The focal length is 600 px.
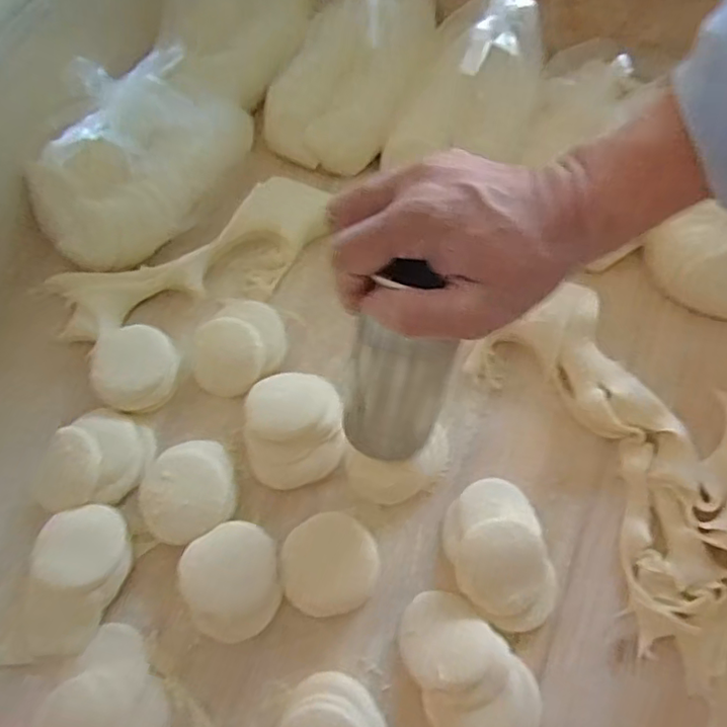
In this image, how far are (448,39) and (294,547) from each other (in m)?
0.425

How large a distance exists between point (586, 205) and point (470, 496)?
233mm

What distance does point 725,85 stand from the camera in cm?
22.0

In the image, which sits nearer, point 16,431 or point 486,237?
point 486,237

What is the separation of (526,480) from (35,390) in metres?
0.384

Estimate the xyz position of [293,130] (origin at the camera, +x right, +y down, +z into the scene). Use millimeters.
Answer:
(-64, -214, 545)

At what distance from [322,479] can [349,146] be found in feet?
0.994

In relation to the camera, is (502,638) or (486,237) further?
(502,638)

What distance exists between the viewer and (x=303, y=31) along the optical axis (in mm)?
567

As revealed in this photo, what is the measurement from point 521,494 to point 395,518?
92 mm

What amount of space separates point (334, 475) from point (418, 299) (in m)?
0.213

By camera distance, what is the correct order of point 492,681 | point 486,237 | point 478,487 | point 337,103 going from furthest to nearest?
point 337,103
point 478,487
point 492,681
point 486,237

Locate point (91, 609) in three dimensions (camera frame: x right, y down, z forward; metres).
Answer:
(-0.182, 0.164, 0.398)

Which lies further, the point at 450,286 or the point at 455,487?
the point at 455,487

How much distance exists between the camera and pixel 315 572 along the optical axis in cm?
39.6

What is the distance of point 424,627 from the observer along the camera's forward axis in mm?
386

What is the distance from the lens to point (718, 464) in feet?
1.419

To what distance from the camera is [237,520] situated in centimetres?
40.7

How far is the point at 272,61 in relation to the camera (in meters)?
0.574

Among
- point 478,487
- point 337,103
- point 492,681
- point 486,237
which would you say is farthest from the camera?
point 337,103

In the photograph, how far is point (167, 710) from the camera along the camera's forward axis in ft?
1.221

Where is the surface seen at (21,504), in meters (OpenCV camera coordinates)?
(-0.247, 0.102, 0.431)

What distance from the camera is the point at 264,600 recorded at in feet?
1.271
